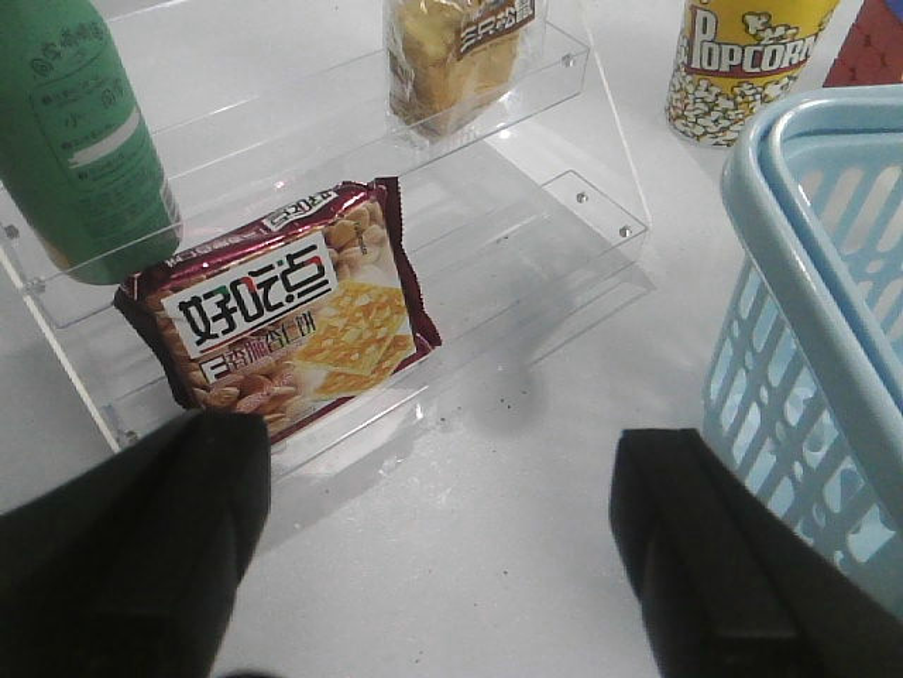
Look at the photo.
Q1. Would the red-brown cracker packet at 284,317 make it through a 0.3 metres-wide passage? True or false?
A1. true

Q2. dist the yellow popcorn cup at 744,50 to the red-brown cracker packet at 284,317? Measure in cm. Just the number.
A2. 38.5

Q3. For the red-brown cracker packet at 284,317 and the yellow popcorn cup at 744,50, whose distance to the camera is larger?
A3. yellow popcorn cup

